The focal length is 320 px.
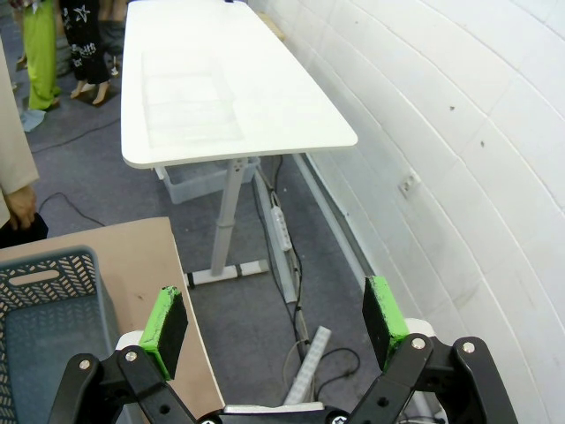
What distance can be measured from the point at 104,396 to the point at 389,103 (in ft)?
4.714

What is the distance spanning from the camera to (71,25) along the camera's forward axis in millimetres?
1551

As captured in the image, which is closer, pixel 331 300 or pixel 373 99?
pixel 373 99

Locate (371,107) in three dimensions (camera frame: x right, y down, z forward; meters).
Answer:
(0.412, -0.527, 1.414)

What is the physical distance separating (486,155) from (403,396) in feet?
3.605

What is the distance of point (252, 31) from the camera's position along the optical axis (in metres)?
1.135

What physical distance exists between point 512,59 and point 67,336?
128.0 centimetres

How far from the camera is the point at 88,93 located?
2051mm

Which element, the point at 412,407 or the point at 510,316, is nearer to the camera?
the point at 510,316

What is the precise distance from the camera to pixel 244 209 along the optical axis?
1.747 metres

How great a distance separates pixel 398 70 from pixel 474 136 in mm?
459

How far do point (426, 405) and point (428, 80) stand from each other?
1.444 meters

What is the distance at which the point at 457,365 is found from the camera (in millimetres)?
83

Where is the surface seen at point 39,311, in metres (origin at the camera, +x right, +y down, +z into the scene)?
(-0.376, 0.140, 0.385)

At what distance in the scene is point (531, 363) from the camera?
31.62 inches

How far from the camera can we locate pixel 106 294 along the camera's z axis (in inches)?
14.24

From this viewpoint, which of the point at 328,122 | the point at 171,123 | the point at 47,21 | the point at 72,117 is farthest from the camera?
the point at 72,117

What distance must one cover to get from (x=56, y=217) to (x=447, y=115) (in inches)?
73.63

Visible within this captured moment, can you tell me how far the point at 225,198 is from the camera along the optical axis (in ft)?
3.277

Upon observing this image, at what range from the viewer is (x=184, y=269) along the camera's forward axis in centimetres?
145.1

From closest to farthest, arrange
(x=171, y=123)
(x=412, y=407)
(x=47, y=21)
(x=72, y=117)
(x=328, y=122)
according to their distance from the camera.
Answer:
1. (x=171, y=123)
2. (x=328, y=122)
3. (x=412, y=407)
4. (x=47, y=21)
5. (x=72, y=117)

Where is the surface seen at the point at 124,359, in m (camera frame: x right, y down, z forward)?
(-0.051, 0.045, 0.089)

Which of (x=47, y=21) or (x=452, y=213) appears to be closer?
(x=452, y=213)
